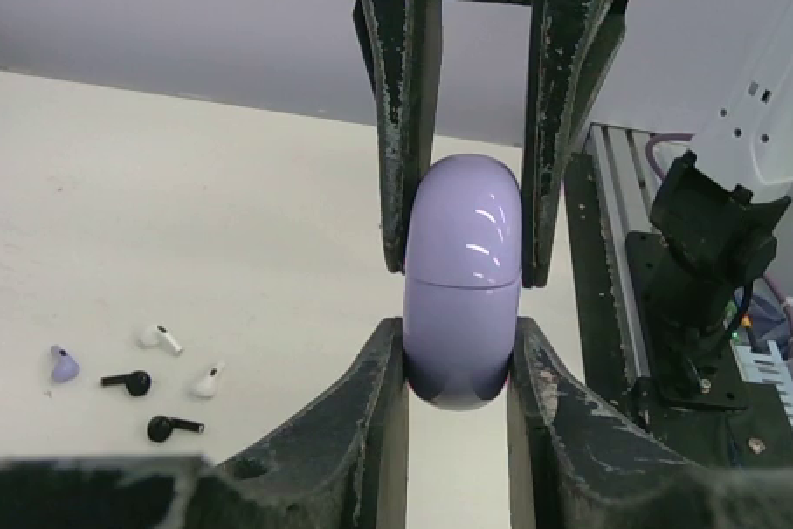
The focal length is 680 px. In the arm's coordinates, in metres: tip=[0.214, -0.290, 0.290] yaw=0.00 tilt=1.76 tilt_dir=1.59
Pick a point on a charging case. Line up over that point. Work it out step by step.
Charging case: pixel (463, 271)
Spot straight below the gripper: (459, 331)
Error right in the picture ≈ -0.003 m
Error up in the picture ≈ -0.018 m (measured in the arm's xy plane; from this camera angle, the point appears above the landing spot)
Picture right, in the arm's axes = (cos(yaw), sin(yaw)) = (cos(0.00), sin(0.00)) = (1.000, 0.000)
Picture up, in the arm's axes = (-sin(yaw), cos(yaw)) = (0.000, 1.000)
Move = error right * picture right + error up * picture up = -0.003 * (1.000, 0.000) + (-0.018) * (0.000, 1.000) = (-0.003, -0.018) m
Target = tip + move = (0.214, -0.290) + (-0.003, -0.018) = (0.211, -0.308) m
Length of the move = sqrt((-0.003)^2 + (-0.018)^2) = 0.018 m
Already lined up (within 0.02 m)? 0.018 < 0.02, so yes
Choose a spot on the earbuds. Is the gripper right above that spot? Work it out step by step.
Earbuds: pixel (124, 381)
Spot straight below the gripper: (459, 331)
Error right in the picture ≈ -0.197 m
Error up in the picture ≈ 0.187 m (measured in the arm's xy plane; from this camera angle, the point appears below the landing spot)
Picture right, in the arm's axes = (cos(yaw), sin(yaw)) = (cos(0.00), sin(0.00)) = (1.000, 0.000)
Picture up, in the arm's axes = (-sin(yaw), cos(yaw)) = (0.000, 1.000)
Move = error right * picture right + error up * picture up = -0.197 * (1.000, 0.000) + 0.187 * (0.000, 1.000) = (-0.197, 0.187) m
Target = tip + move = (0.214, -0.290) + (-0.197, 0.187) = (0.017, -0.103) m
Length of the move = sqrt((-0.197)^2 + 0.187^2) = 0.272 m
Lined up (within 0.02 m)? 0.272 >= 0.02, so no
